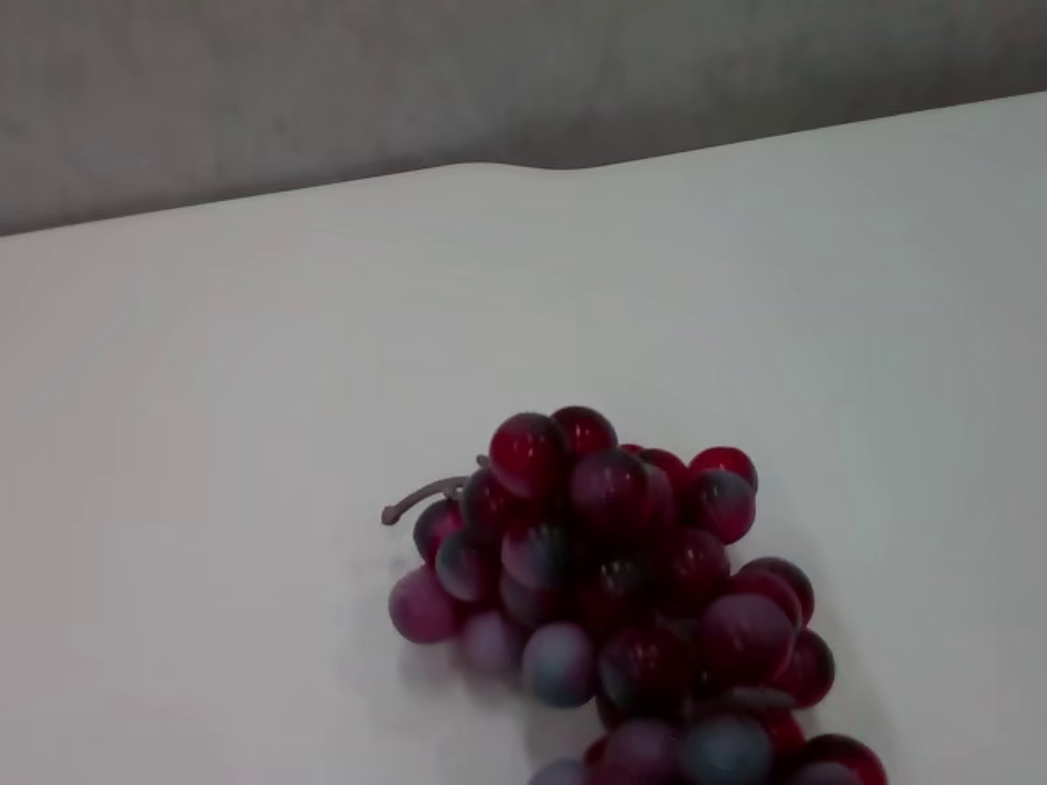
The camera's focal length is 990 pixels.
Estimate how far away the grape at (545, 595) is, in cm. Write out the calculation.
Actual size ≈ 10.6 cm
Edge pixels: (390, 595), (813, 595)
Size in pixels = 813 - 390 = 423 px
Distance from the camera = focal length × actual size / size in pixels = 990 × 10.6 / 423 = 24.8 cm
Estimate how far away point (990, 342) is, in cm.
34.4
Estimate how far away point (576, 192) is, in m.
0.44
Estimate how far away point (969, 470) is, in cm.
30.3
